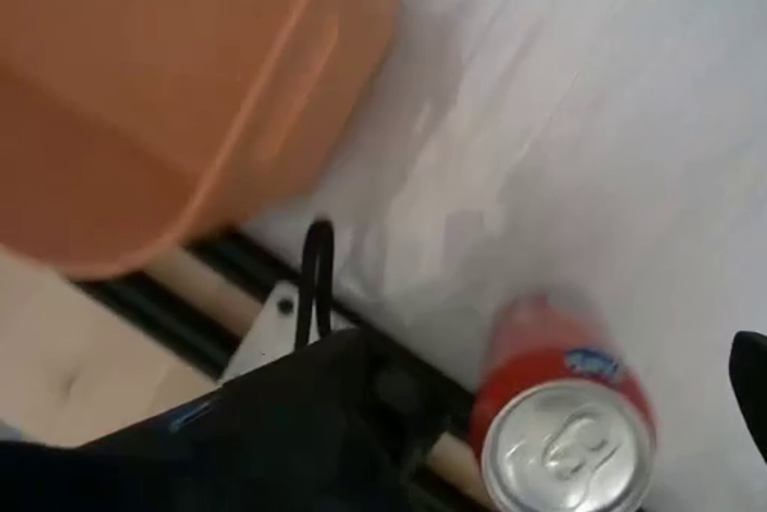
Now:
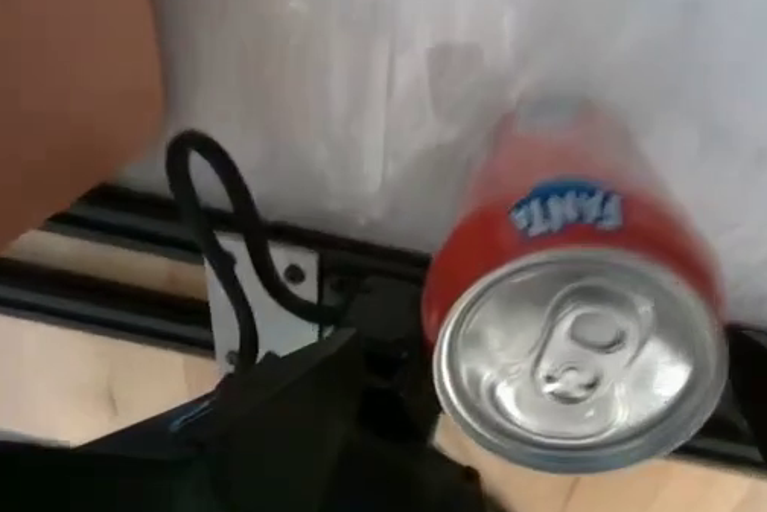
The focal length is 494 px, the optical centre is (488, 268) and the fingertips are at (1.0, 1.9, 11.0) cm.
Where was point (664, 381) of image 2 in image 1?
[612, 485]
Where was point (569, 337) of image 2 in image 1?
[574, 435]
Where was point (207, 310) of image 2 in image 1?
[239, 336]
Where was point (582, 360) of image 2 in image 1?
[576, 451]
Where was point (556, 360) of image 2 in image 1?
[561, 447]
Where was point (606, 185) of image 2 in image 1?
[614, 359]
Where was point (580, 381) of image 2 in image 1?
[570, 465]
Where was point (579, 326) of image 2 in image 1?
[581, 430]
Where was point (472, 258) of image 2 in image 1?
[536, 371]
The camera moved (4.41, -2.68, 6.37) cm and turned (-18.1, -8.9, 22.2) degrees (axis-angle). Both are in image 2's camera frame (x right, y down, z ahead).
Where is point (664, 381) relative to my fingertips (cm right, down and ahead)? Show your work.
In image 1: (612, 485)
Lens distortion: small
Without the rotation = (612, 485) rotated by (18.1, 8.9, -22.2) degrees = (729, 252)
Shift in y = 252 - 381 = -129 px
Pixels from centre = 252 - 268 = -16 px
Depth = (focal length * move down - pixels from centre * move ahead) / shift = (494 * (-2.68) - (-16) * 6.37) / (-129) = (-1323.92 - (-101.92)) / (-129) = -1222 / (-129) = 9.5 cm
Right of the camera = (x - centre x) * depth / focal length = (664 - 488) * 9.5 / 494 = 3.4 cm
Down from the camera = (y - centre y) * depth / focal length = (381 - 268) * 9.5 / 494 = 2.2 cm
From the fingertips = (right, down, depth) - fingertips = (3.4, 2.2, 9.5) - (1.0, 1.9, 11.0) = (2.4, 0.3, -1.5) cm
If I closed now, would that point be between the fingertips? maybe
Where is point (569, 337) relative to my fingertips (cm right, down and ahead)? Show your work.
In image 1: (574, 435)
Lens distortion: small
Without the rotation = (574, 435) rotated by (18.1, 8.9, -22.2) degrees = (677, 221)
Shift in y = 221 - 337 = -116 px
Pixels from centre = 221 - 268 = -47 px
Depth = (focal length * move down - pixels from centre * move ahead) / shift = (494 * (-2.68) - (-47) * 6.37) / (-116) = (-1323.92 - (-299.39)) / (-116) = -1024.53 / (-116) = 8.8 cm
Right of the camera = (x - centre x) * depth / focal length = (569 - 488) * 8.8 / 494 = 1.4 cm
Down from the camera = (y - centre y) * depth / focal length = (337 - 268) * 8.8 / 494 = 1.2 cm
From the fingertips = (right, down, depth) - fingertips = (1.4, 1.2, 8.8) - (1.0, 1.9, 11.0) = (0.4, -0.7, -2.2) cm
If I closed now, would that point be between the fingertips? maybe
